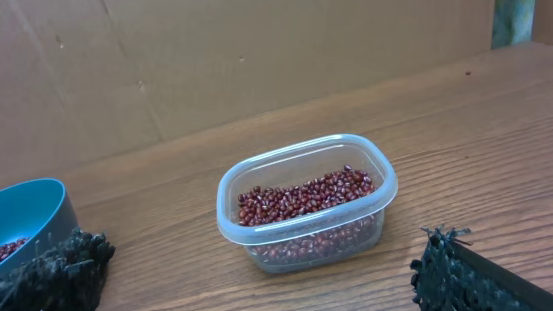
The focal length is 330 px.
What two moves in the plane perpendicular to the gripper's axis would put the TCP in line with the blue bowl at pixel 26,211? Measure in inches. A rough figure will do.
11 in to the left, 7 in down.
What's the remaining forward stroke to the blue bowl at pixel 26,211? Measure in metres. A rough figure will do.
~0.23 m.
